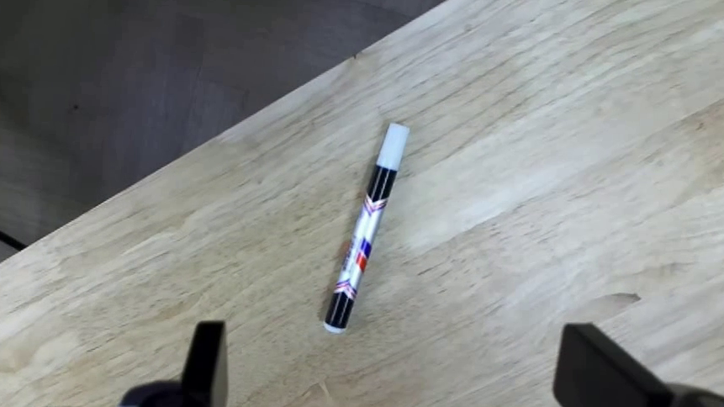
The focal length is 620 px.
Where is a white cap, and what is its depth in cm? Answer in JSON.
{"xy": [390, 155], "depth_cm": 39.6}
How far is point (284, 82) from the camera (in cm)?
106.1
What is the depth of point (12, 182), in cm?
113.3
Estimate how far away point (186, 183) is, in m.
0.42
